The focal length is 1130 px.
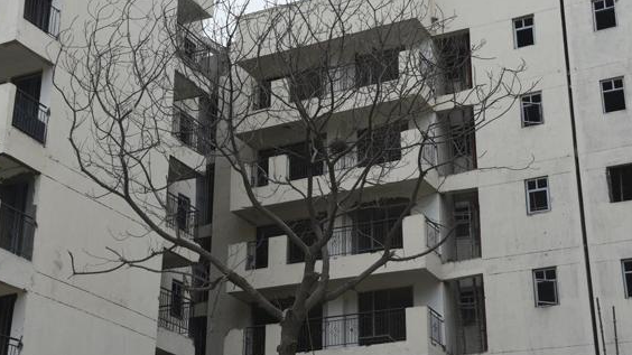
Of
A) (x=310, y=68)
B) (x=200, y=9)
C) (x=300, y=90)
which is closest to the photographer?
(x=310, y=68)

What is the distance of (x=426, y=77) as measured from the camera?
18.4 meters

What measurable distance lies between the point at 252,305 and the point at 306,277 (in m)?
18.1

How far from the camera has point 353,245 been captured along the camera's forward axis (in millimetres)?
33860

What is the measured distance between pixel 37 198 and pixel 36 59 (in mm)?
3611

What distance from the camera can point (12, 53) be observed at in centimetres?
2746

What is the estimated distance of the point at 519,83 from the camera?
106ft

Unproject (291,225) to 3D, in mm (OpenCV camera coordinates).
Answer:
(-743, 1485, 34903)

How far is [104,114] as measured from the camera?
2954 cm

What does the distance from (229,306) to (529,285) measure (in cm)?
947

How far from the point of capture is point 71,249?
89.3 feet

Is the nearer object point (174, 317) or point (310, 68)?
point (310, 68)

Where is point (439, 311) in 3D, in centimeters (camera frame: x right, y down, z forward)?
(349, 379, 3195)

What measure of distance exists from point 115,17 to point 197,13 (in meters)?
4.00

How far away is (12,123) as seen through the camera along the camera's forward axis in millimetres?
26320

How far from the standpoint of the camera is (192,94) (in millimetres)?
33961

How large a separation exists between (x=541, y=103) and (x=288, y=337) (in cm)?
1774

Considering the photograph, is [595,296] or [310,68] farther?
[595,296]

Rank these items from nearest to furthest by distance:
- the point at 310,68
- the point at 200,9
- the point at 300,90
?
the point at 310,68 < the point at 300,90 < the point at 200,9

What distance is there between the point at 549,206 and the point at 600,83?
3785mm

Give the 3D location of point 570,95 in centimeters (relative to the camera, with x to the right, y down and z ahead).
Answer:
(721, -231, 3210)

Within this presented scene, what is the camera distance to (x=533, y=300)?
30.6m
